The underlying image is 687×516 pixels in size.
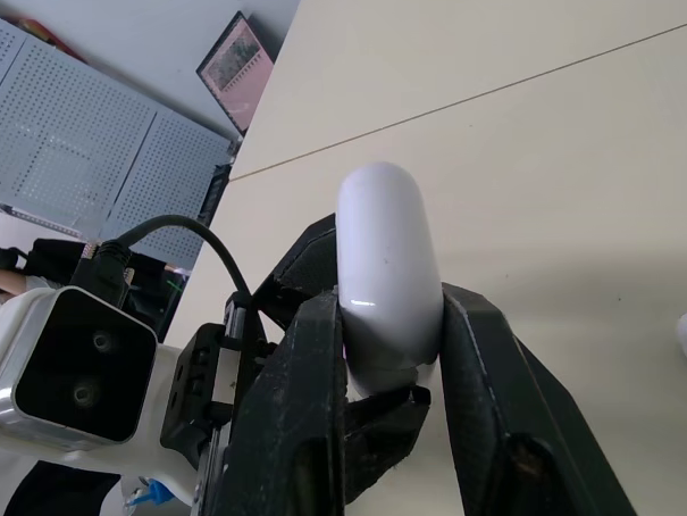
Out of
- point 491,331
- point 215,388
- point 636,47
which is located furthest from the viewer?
point 636,47

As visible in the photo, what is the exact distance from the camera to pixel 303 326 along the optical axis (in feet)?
0.245

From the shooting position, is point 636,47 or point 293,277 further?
point 636,47

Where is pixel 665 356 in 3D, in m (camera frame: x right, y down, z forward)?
(0.119, 0.036, 0.162)

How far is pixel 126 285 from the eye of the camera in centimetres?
18.5

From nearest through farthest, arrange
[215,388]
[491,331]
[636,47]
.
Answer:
[491,331] → [215,388] → [636,47]

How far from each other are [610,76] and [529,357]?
8.88 inches

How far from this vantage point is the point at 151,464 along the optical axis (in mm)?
161

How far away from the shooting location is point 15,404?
0.124 m

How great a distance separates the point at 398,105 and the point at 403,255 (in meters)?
0.349

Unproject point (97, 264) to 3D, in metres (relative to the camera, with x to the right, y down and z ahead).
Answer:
(-0.097, 0.003, 0.176)

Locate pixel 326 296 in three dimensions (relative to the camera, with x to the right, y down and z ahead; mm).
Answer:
(-3, 8, 89)

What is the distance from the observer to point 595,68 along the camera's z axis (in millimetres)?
241

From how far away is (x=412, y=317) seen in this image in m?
0.081

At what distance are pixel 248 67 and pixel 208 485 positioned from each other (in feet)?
3.241

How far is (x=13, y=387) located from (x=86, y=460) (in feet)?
0.128

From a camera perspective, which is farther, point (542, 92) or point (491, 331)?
point (542, 92)

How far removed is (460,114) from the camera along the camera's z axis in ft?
1.062

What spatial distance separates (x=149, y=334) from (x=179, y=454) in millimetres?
46

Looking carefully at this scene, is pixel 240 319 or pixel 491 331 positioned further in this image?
pixel 240 319

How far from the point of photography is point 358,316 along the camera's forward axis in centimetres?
8.2

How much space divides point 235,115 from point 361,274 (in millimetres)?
1120

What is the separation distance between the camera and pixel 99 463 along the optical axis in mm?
149
